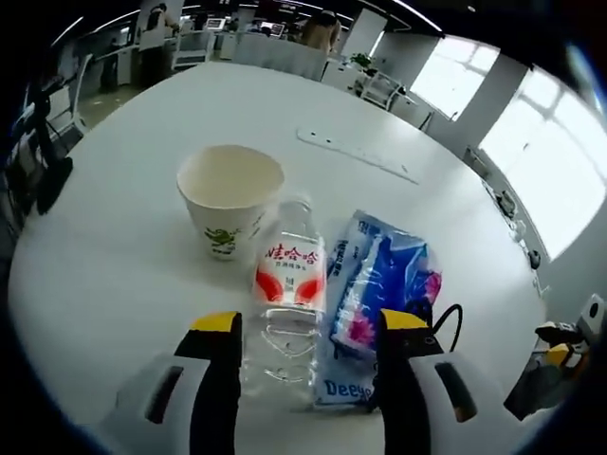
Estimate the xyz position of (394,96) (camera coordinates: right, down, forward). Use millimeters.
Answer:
(1341, -2033, 2472)

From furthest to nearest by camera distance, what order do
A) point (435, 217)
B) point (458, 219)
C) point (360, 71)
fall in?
point (360, 71) → point (458, 219) → point (435, 217)

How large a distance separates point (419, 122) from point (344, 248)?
3.645 metres

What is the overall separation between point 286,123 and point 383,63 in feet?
19.600

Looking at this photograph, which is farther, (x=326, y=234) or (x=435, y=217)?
(x=435, y=217)

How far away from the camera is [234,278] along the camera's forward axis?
16.3cm

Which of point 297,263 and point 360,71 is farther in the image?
point 360,71

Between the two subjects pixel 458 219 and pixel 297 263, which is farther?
pixel 458 219

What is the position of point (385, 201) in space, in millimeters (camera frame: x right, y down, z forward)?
(125, -39, 311)

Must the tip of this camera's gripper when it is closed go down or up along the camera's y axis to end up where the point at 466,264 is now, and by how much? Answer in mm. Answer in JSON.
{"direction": "down", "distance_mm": 29}

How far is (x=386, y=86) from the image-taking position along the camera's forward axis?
238.5cm

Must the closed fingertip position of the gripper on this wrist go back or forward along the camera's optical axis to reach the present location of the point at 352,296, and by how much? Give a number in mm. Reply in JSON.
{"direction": "forward", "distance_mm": 48}

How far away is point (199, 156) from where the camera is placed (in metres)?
0.126

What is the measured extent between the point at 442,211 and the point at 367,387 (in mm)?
398

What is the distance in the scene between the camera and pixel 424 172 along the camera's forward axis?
0.474 m

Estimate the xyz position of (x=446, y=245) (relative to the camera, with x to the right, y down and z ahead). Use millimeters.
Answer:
(256, 39, 309)

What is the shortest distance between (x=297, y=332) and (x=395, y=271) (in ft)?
0.440

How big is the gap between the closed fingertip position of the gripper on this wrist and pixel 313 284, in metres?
0.013

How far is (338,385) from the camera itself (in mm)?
119

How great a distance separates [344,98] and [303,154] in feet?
1.786

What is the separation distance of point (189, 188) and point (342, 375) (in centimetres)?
18.2

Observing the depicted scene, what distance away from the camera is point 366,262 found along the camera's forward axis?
20.0cm

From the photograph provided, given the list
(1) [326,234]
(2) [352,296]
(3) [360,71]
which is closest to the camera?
(2) [352,296]

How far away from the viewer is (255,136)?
0.300m

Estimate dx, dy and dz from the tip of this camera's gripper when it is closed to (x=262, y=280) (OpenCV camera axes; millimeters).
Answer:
(-27, -15, -2)

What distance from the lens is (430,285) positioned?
0.199m

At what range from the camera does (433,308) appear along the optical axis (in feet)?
0.706
